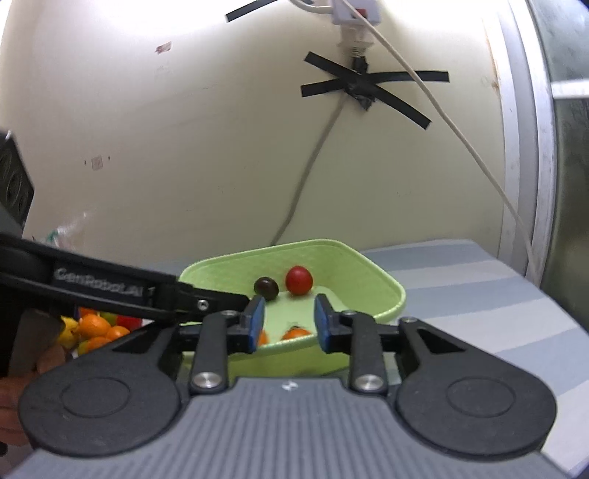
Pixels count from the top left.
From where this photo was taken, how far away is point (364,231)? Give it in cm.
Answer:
39.2
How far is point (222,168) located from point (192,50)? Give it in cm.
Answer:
20.4
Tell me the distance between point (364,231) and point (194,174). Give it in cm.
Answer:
27.2
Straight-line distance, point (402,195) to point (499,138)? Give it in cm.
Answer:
19.6
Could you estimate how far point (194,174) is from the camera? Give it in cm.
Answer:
40.3
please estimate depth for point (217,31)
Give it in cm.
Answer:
32.4
